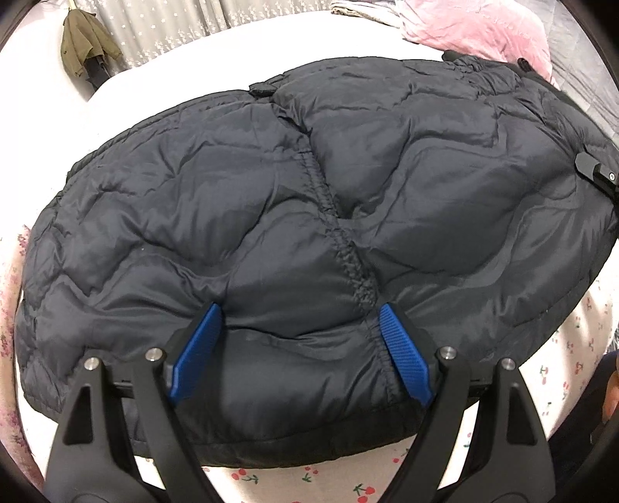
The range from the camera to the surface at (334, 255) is 10.4 centimetres.
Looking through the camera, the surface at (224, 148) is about 13.8 centimetres away.
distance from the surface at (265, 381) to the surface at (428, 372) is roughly 6.8 centimetres
